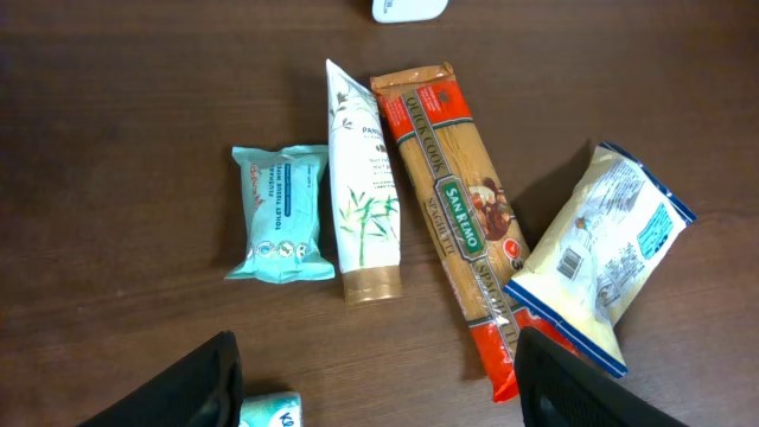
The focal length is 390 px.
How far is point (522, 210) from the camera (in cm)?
40.3
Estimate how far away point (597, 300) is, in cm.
33.6
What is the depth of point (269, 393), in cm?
30.8
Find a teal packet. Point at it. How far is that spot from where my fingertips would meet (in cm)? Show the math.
Where the fingertips would meet: at (376, 350), depth ≈ 9.5 cm
Teal packet: at (280, 176), depth ≈ 32.2 cm
Forward = object depth − fingertip depth = 32.2 − 9.5 = 22.7 cm
Right of the fingertips ≈ -8.3 cm
Down from the fingertips ≈ -6.6 cm
Straight-line distance = √(forward² + right² + down²) = √(22.7² + (-8.3)² + (-6.6)²) = 25.1 cm
